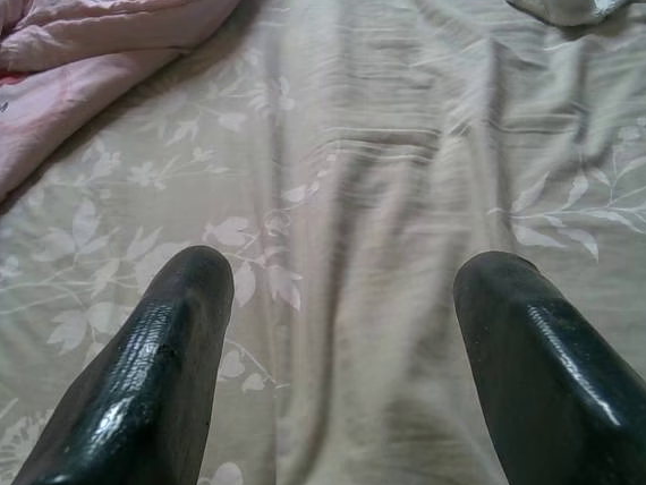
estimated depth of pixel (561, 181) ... 38.9 cm.
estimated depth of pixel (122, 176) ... 43.8 cm.
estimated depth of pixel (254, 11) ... 54.3 cm.
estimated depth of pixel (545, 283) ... 8.3 cm.
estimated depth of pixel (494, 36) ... 48.4 cm.
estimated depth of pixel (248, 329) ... 34.3 cm.
